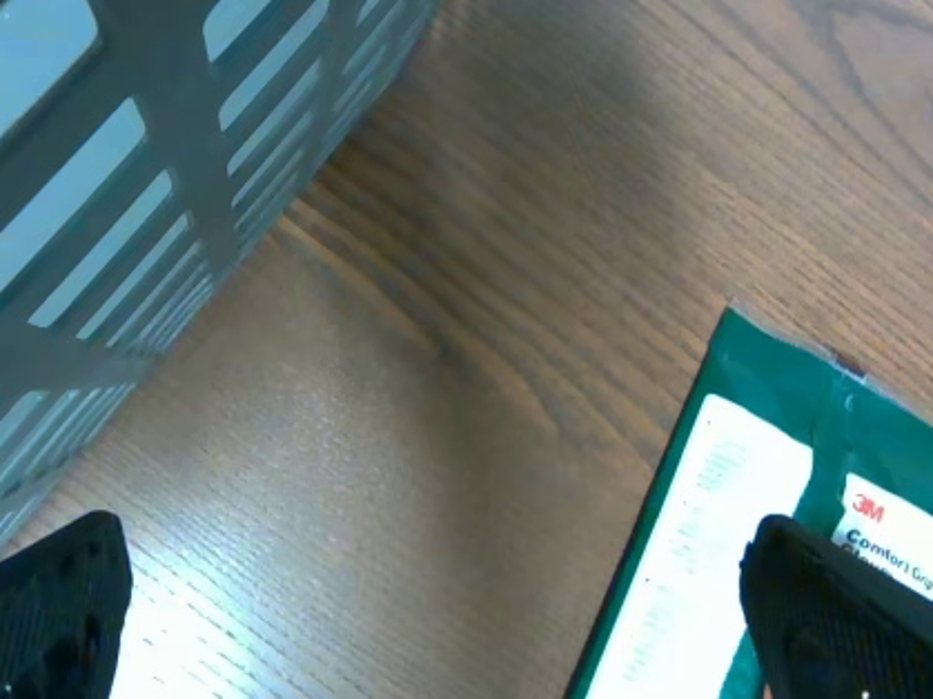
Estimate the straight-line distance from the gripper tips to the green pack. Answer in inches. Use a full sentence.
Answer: The distance separating the green pack from the fingertips is 10.2 inches.
